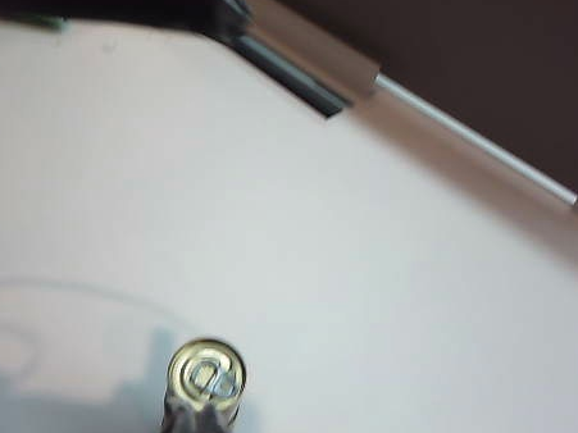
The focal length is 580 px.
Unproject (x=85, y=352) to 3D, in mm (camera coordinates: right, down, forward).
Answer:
(-180, 120, 512)

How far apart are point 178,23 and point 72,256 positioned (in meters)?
0.454

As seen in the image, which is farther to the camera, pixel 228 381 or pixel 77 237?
pixel 77 237

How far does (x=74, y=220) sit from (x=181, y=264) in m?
0.127

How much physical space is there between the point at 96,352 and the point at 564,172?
594 mm

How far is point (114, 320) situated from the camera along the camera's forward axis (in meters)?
0.540

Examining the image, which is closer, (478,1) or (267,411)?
(267,411)

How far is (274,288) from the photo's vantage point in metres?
0.599

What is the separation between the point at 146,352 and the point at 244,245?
6.42 inches

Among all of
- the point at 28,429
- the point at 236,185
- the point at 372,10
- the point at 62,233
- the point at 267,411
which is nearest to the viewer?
the point at 28,429

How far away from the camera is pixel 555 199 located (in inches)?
30.94

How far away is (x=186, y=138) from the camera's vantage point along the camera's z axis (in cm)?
74.0

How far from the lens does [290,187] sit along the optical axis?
710mm

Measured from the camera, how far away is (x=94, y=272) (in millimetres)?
573

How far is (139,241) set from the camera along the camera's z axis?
2.000ft

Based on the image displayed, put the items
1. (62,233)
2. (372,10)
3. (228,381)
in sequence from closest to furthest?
1. (228,381)
2. (62,233)
3. (372,10)

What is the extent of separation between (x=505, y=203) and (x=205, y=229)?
38.8cm

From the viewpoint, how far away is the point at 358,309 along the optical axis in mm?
600

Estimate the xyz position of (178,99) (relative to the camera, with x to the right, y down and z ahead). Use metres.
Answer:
(-0.154, -0.163, 0.798)

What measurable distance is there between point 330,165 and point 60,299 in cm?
36.9

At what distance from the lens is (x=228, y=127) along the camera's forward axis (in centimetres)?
77.3

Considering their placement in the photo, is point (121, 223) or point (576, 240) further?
point (576, 240)

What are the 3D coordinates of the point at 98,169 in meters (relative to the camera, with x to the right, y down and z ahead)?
(-0.225, -0.055, 0.674)
